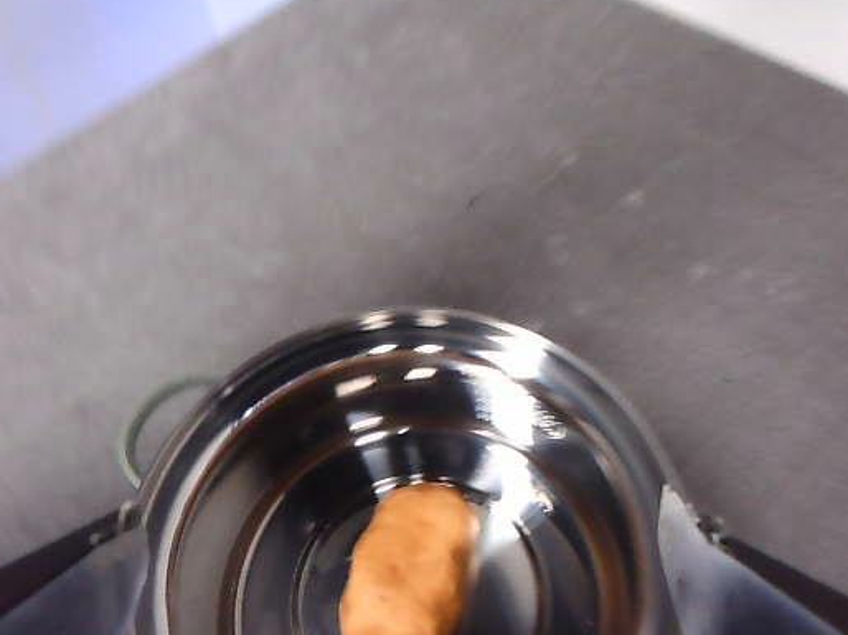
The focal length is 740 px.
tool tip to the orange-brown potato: 21.0 cm.
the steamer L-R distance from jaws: Right 0.3 cm.
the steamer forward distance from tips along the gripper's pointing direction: 22.6 cm.
